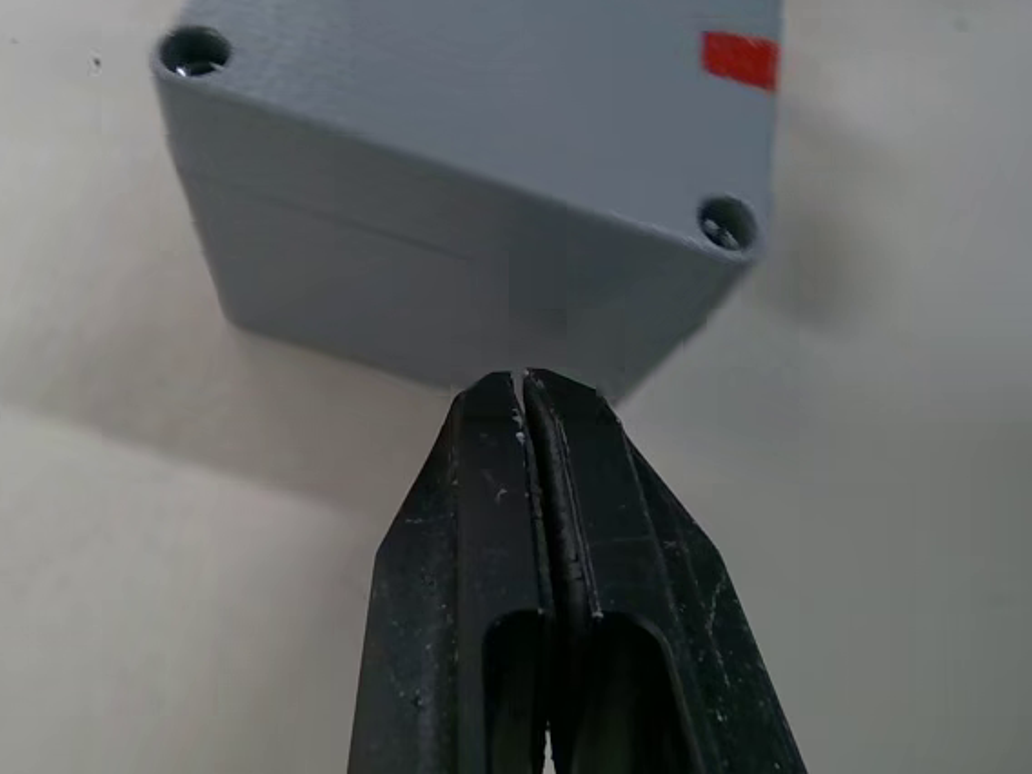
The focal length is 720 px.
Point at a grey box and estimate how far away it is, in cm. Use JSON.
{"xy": [464, 157], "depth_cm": 7.8}
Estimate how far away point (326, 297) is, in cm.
10.6
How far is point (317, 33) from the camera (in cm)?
8.2
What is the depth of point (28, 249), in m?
0.125
